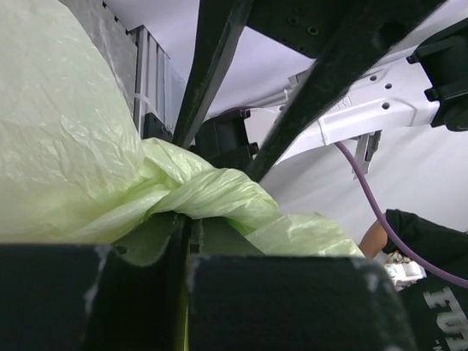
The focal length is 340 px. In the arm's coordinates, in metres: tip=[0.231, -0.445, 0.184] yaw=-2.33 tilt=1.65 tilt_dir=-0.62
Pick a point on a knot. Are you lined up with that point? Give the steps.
Knot: pixel (209, 190)
Where the gripper would land if it went straight down: (194, 189)
Offset right in the picture ≈ -0.028 m (measured in the arm's xy plane; from this camera angle, the point appears right of the landing spot)
Offset up in the picture ≈ -0.032 m
Picture right, in the arm's axes = (cos(yaw), sin(yaw)) = (cos(-2.33), sin(-2.33)) = (-0.688, -0.725)
Picture up, in the arm's axes = (-sin(yaw), cos(yaw)) = (0.725, -0.688)
Move = offset right × picture right + offset up × picture up = -0.028 × (-0.688, -0.725) + (-0.032) × (0.725, -0.688) = (-0.004, 0.042) m
New position = tip + move = (0.231, -0.445) + (-0.004, 0.042) = (0.227, -0.403) m
Distance to move = √((-0.004)² + 0.042²) = 0.042 m
Lined up (within 0.02 m)? 0.042 ≥ 0.02, so no
